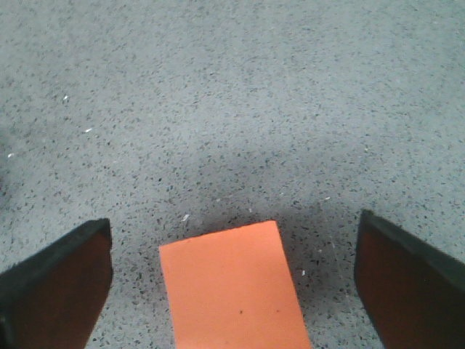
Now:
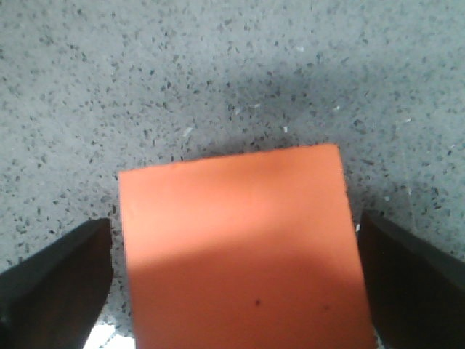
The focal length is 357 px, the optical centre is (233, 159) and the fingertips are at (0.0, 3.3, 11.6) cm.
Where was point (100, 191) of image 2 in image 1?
[130, 264]
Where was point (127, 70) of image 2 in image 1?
[143, 180]
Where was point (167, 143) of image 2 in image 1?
[173, 226]
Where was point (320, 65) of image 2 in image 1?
[268, 167]
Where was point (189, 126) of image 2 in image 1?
[187, 213]
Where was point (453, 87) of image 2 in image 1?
[352, 175]
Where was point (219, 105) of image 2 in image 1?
[206, 198]
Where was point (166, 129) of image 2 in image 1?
[171, 216]
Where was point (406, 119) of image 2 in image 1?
[326, 198]
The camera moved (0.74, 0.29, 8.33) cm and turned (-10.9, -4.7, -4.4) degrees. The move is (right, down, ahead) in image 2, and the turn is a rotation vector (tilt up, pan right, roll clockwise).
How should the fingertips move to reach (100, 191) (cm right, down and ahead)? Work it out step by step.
Match in image 1: (130, 264)
Lens distortion: small
Without the rotation = (130, 264) rotated by (10.9, 4.7, 4.4) degrees = (159, 185)
Shift in x = 159 − 100 = 59 px
Pixels from centre = 159 − 233 = -74 px
Depth = (focal length × move right − pixels from centre × move ahead) / shift = (357 × 0.74 − (-74) × 8.33) / 59 = (264.18 − (-616.42)) / 59 = 880.6 / 59 = 14.9 cm
Right of the camera = (x − centre x) × depth / focal length = (100 − 233) × 14.9 / 357 = -5.6 cm
Down from the camera = (y − centre y) × depth / focal length = (191 − 159) × 14.9 / 357 = 1.3 cm
Offset = (right, down, depth) − fingertips = (-5.6, 1.3, 14.9) − (0.0, 3.3, 11.6) = (-5.6, -2.0, 3.3) cm
Between the fingers? no
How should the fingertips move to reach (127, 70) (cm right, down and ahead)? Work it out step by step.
Match in image 1: (143, 180)
Lens distortion: small
Without the rotation = (143, 180) rotated by (10.9, 4.7, 4.4) degrees = (174, 106)
Shift in x = 174 − 127 = 47 px
Pixels from centre = 174 − 233 = -59 px
Depth = (focal length × move right − pixels from centre × move ahead) / shift = (357 × 0.74 − (-59) × 8.33) / 47 = (264.18 − (-491.47)) / 47 = 755.65 / 47 = 16.1 cm
Right of the camera = (x − centre x) × depth / focal length = (127 − 233) × 16.1 / 357 = -4.8 cm
Down from the camera = (y − centre y) × depth / focal length = (70 − 159) × 16.1 / 357 = -4.0 cm
Offset = (right, down, depth) − fingertips = (-4.8, -4.0, 16.1) − (0.0, 3.3, 11.6) = (-4.8, -7.3, 4.5) cm
Between the fingers? no
